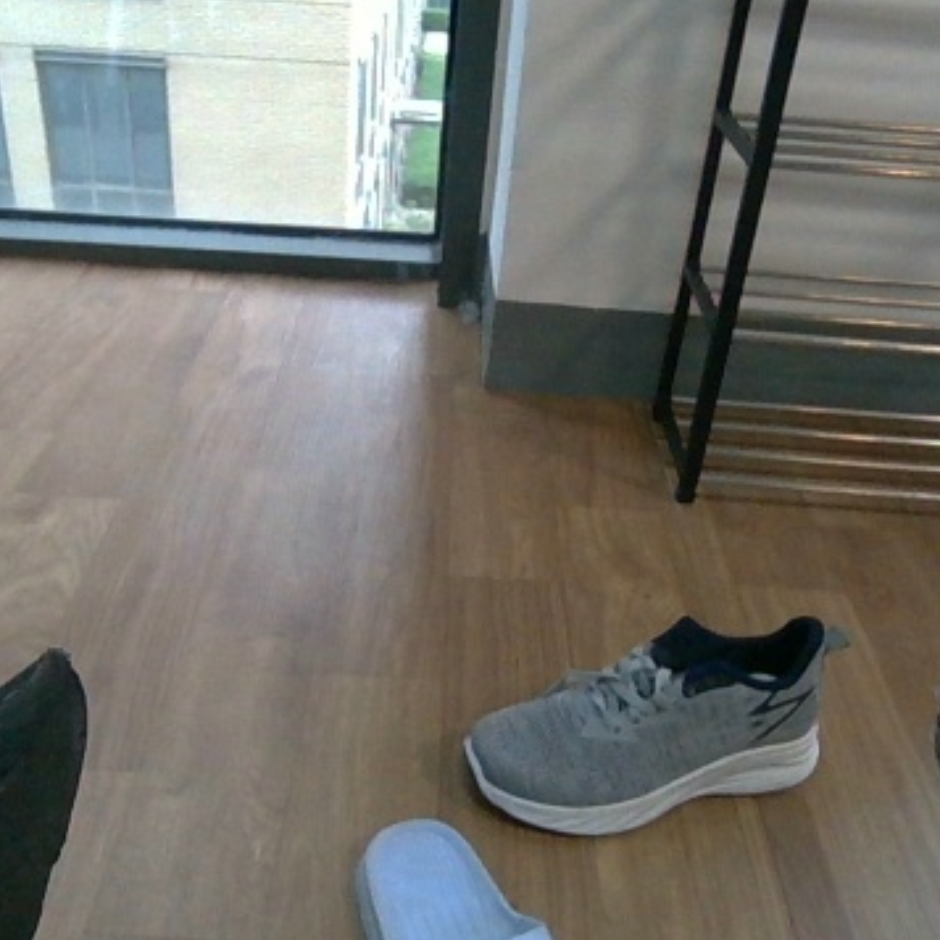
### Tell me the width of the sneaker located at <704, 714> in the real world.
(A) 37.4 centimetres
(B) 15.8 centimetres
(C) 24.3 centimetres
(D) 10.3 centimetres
D

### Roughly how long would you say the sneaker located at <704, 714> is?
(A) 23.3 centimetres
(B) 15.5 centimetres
A

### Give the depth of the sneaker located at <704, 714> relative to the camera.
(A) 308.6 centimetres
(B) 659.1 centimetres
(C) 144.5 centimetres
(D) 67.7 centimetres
D

